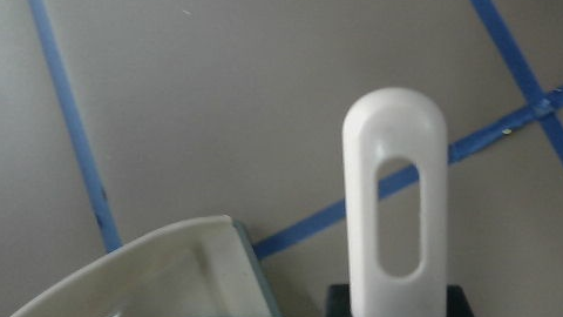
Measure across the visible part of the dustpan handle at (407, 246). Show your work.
Physical size ≈ 2.4 cm
Opposite edges: (348, 246), (446, 246)
Size in the image = 446 − 348 = 98 px
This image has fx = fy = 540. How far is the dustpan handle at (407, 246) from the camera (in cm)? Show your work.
Distance from the camera = focal length × physical size ÷ size in the image = 540 × 2.4 ÷ 98 = 13.2 cm
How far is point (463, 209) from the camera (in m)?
0.279
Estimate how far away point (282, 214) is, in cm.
29.8
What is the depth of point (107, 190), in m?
0.323
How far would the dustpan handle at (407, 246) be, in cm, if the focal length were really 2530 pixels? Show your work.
Distance from the camera = focal length × physical size ÷ size in the image = 2530 × 2.4 ÷ 98 = 62.0 cm
